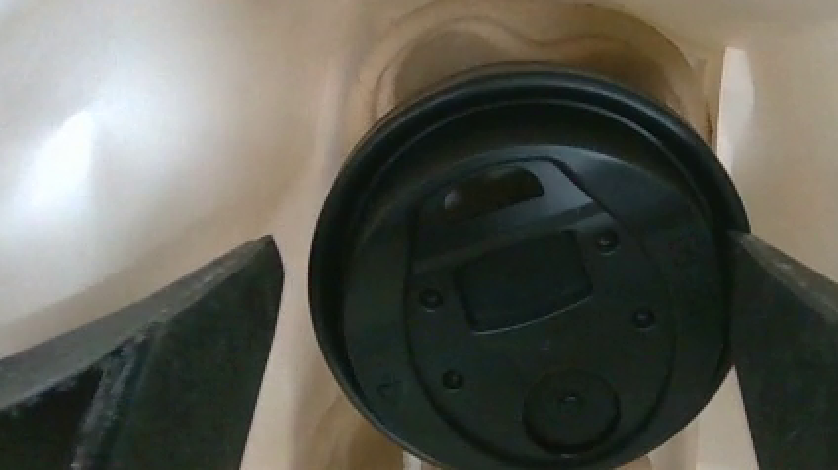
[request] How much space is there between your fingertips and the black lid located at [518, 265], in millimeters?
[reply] ~7 millimeters.
